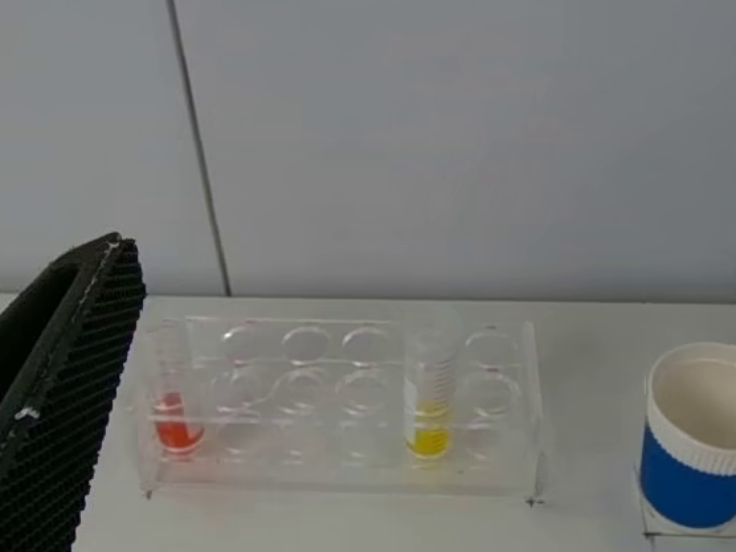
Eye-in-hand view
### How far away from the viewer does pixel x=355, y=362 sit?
22.6 inches.

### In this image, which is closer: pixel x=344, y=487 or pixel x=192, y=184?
Pixel x=344, y=487.

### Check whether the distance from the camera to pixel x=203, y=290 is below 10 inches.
No.

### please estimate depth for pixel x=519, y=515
19.7 inches.

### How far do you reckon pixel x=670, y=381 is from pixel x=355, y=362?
8.1 inches.

